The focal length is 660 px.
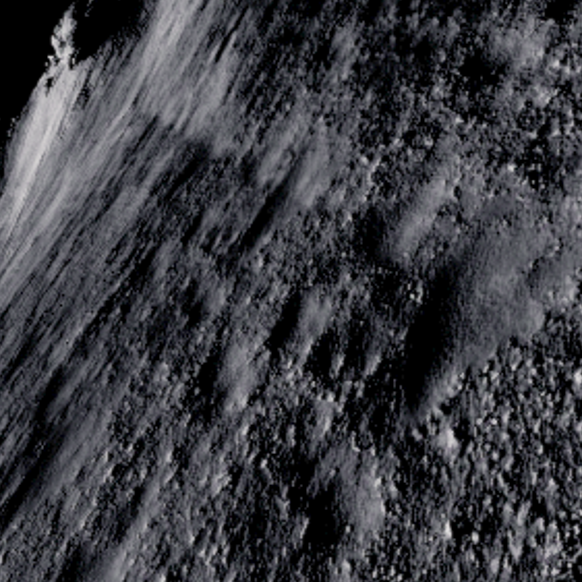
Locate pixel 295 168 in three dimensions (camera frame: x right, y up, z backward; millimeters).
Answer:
(118, 1523, -8544)

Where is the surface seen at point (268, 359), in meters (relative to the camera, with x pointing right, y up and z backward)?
(-0.16, -0.62, -6.10)

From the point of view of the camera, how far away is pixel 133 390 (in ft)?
26.1

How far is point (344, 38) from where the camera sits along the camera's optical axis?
997 centimetres

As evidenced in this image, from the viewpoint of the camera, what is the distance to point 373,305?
5.35 metres

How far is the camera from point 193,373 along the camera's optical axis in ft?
23.2

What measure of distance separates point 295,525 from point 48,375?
7.01 m

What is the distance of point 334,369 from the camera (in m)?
5.20

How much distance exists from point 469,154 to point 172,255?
5.30 metres

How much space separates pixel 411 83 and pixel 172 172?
602cm

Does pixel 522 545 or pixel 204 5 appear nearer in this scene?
pixel 522 545

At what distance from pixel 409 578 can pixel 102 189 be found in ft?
44.3

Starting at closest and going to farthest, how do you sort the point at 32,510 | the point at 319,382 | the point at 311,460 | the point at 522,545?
the point at 522,545 → the point at 311,460 → the point at 319,382 → the point at 32,510

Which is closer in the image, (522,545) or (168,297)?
(522,545)

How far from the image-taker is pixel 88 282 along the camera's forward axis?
12.1 m

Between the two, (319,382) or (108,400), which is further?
(108,400)

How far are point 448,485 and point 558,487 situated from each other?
0.71 metres

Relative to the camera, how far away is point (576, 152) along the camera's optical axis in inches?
179

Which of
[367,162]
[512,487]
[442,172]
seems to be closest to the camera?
[512,487]

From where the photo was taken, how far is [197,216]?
33.5 feet

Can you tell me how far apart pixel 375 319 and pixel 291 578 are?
1994mm

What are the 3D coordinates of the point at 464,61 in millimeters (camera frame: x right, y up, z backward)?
(1870, 2452, -6916)

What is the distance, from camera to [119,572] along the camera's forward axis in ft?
18.8
